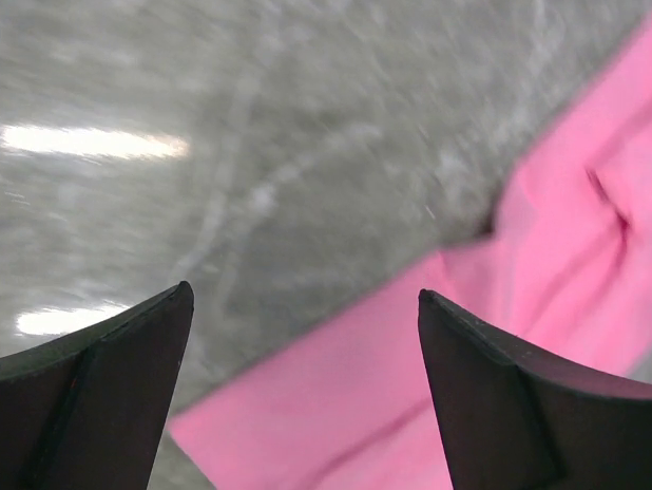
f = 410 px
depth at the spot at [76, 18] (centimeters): 22.1
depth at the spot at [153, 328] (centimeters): 11.5
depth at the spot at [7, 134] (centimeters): 21.7
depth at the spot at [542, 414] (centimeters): 6.6
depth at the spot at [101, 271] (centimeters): 23.9
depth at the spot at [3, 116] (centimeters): 21.6
